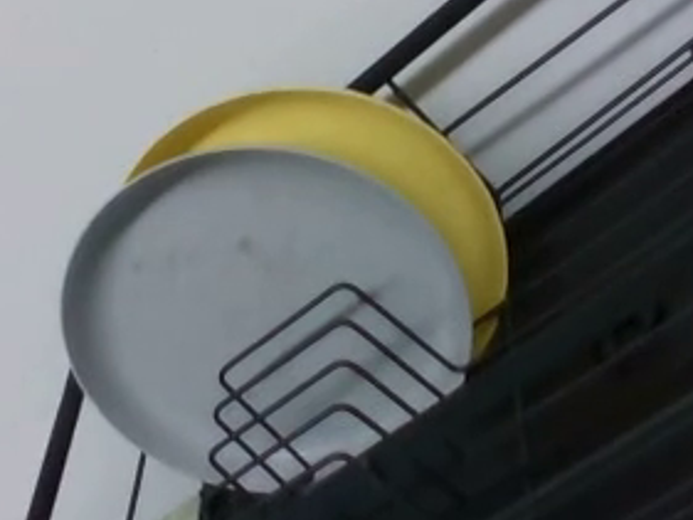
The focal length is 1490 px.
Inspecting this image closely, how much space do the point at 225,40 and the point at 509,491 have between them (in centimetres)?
26.6

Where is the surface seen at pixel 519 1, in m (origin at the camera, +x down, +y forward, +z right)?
(-0.119, 0.696, 0.079)

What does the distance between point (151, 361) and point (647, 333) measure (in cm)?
22.8

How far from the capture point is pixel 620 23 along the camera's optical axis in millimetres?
703

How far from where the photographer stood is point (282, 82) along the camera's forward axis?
72.9cm

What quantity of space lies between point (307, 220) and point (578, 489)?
0.178 m

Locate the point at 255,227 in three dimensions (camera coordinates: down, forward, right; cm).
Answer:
(-1.4, 64.1, -3.9)

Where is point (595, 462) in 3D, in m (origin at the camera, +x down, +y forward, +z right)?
(0.070, 0.518, 0.087)

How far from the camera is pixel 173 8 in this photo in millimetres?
708

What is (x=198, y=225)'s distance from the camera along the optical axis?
64.2 centimetres

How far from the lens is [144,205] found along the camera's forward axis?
2.091 feet

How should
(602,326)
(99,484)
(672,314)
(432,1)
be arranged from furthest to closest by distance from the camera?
(99,484) > (432,1) > (672,314) > (602,326)

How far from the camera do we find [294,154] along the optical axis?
614 mm

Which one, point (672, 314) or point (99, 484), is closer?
point (672, 314)

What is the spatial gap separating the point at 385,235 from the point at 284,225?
0.143 ft

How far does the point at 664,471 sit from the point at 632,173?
0.192 m

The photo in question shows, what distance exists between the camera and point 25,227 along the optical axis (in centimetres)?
78.2

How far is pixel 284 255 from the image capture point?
64.6 centimetres

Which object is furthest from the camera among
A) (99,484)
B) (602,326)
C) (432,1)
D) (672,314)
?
(99,484)

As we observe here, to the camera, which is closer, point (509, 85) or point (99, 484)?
point (509, 85)

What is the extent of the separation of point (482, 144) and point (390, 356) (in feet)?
0.493

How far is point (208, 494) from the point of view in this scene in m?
0.752
